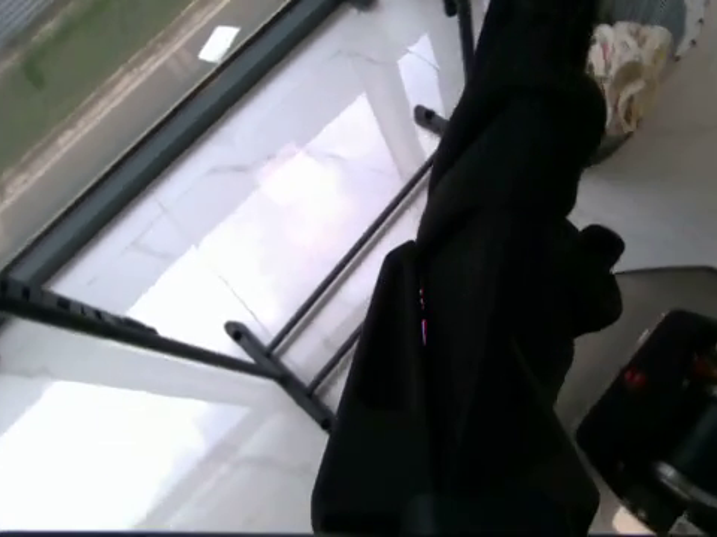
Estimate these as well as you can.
What distance is point (259, 182) from the camera at?
Approximately 51.7 inches.
Of point (88, 42) and point (684, 360), is the latter farther from the camera? Yes or no?
No.
Checking: how far is point (278, 223) from my camera right now?
Approximately 49.4 inches.
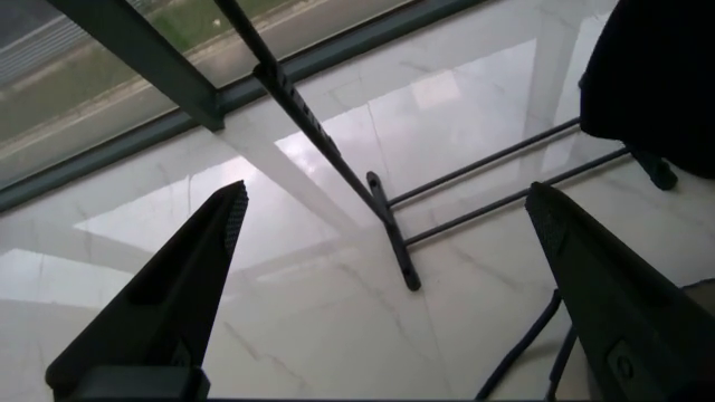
What distance is point (472, 193) from the camera at?
Approximately 42.4 inches.
Checking: how far is point (226, 178) from my camera right now?
Approximately 54.4 inches.
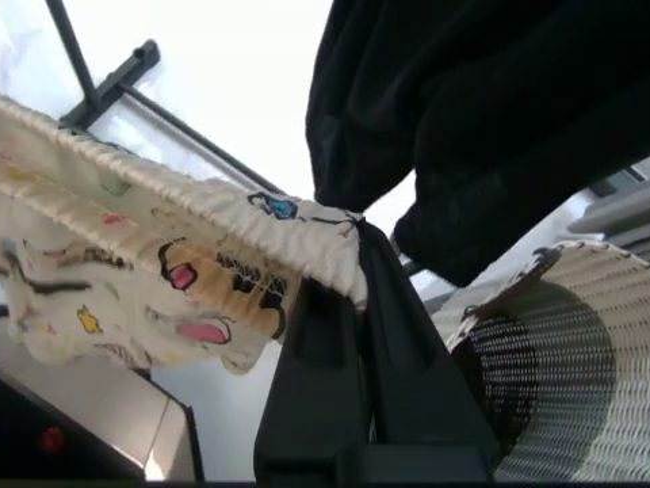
What distance is point (31, 34) from the camera at?
Approximately 36.3 inches.
Checking: how far is point (466, 311) from my camera right now?
Approximately 20.2 inches.
